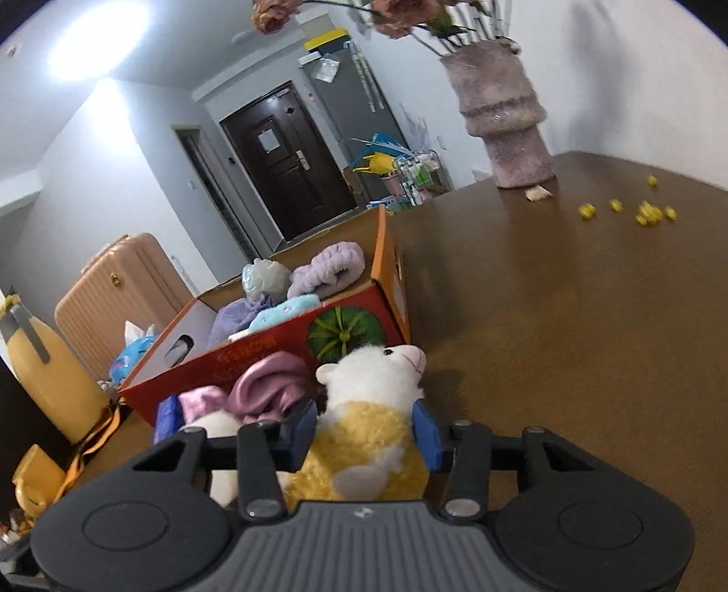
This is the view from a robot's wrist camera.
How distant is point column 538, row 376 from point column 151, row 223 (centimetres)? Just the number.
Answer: 305.9
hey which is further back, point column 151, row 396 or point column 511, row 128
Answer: point column 511, row 128
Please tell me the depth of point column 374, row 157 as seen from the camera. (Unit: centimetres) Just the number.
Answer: 238.8
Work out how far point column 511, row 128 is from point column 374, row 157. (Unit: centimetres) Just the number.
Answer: 225.6
